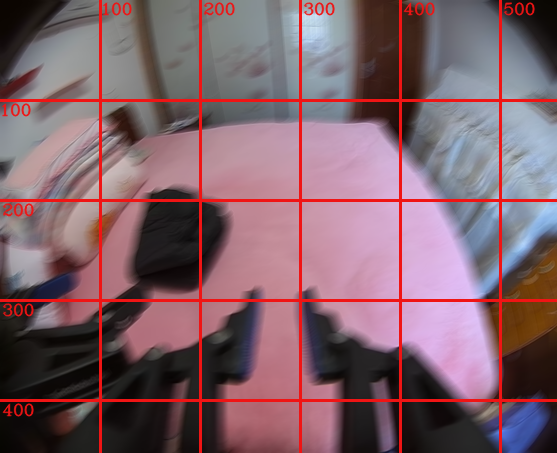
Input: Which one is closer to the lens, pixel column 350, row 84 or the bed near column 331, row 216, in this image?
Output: Between pixel column 350, row 84 and the bed near column 331, row 216, the one more in the foreground is the bed near column 331, row 216.
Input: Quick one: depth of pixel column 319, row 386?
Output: The depth of pixel column 319, row 386 is 38.5 centimetres.
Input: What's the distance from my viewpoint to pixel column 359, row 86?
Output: Relative to the camera, pixel column 359, row 86 sits at a depth of 193.5 centimetres.
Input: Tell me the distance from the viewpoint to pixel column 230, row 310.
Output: Pixel column 230, row 310 has a depth from the camera of 52.0 centimetres.
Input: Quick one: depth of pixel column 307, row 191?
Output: Pixel column 307, row 191 sits 80.4 centimetres from the camera.
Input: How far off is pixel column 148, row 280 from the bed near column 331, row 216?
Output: A straight line from the bed near column 331, row 216 to pixel column 148, row 280 would be 62.6 centimetres long.
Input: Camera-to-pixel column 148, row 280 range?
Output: Seen from the camera, pixel column 148, row 280 lies at a depth of 55.9 centimetres.
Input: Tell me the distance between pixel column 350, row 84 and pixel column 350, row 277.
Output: The distance separating pixel column 350, row 84 and pixel column 350, row 277 is roughly 191.9 centimetres.
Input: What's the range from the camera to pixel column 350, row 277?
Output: The photo places pixel column 350, row 277 at a depth of 55.2 centimetres.
